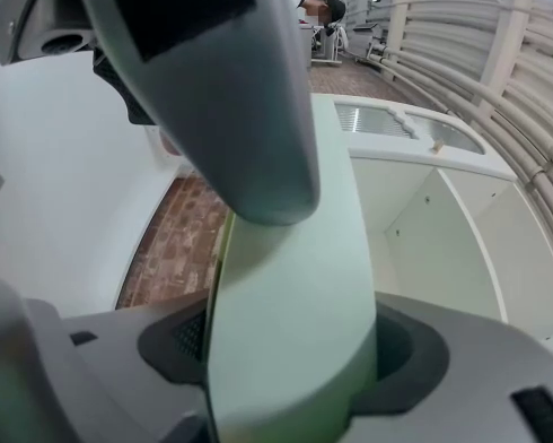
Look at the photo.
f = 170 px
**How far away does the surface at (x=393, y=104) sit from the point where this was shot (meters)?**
0.364 meters

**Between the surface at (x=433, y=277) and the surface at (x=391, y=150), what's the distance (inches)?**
9.5 inches

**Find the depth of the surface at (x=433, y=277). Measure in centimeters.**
23.9 centimeters

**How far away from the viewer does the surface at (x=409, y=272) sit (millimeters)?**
316 millimeters

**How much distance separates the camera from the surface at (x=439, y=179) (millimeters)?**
226 millimeters

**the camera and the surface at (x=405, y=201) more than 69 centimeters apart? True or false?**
false

